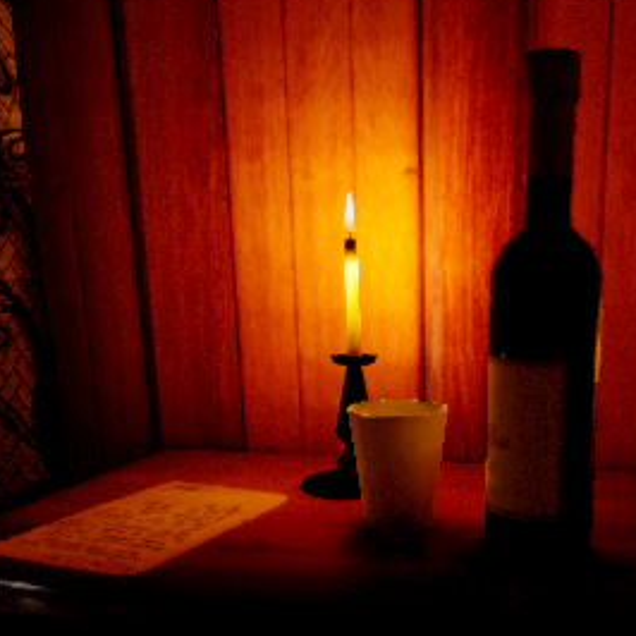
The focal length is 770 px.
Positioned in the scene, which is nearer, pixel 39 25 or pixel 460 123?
pixel 460 123

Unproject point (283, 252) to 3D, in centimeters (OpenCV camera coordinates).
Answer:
(-4, -9, 124)

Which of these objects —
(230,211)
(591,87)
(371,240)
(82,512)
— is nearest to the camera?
(82,512)

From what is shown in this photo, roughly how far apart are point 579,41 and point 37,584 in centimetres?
93

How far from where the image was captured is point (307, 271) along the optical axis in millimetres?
1229

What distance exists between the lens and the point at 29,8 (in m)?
1.36

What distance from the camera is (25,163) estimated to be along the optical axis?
1.26 metres

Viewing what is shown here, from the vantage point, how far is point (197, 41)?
1.27 metres

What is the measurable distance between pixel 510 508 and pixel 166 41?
0.91m

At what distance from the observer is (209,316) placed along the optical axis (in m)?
1.29

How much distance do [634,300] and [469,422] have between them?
304 mm

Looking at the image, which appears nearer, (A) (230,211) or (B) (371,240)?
(B) (371,240)

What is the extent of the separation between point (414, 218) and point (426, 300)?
0.12 metres

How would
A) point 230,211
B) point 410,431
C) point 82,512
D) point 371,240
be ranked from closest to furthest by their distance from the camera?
point 410,431
point 82,512
point 371,240
point 230,211

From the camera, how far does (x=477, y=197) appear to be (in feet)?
3.70

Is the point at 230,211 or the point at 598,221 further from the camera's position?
the point at 230,211

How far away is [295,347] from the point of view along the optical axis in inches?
49.0

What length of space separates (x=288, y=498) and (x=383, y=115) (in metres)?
0.57

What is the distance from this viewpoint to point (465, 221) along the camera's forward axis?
44.8 inches

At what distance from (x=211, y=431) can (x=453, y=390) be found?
0.41 metres

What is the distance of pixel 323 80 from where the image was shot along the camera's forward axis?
120 cm

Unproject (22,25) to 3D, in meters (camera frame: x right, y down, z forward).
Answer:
(-0.42, -0.42, 1.37)

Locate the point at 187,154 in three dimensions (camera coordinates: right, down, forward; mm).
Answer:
(-180, -232, 1286)
